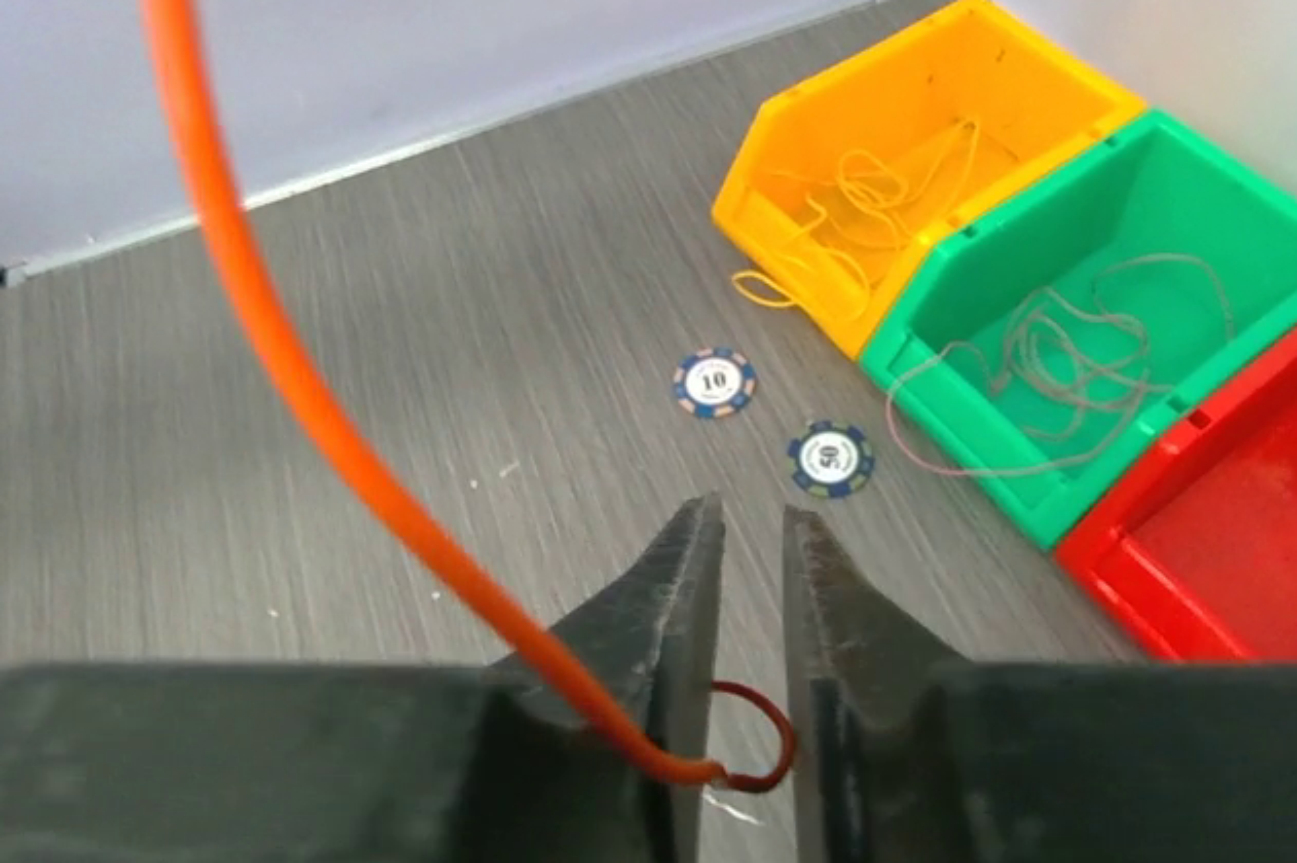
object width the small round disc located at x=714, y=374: 1.6 in.
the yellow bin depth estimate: 19.5 in.
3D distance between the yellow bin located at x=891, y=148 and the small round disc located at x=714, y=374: 6.6 in.
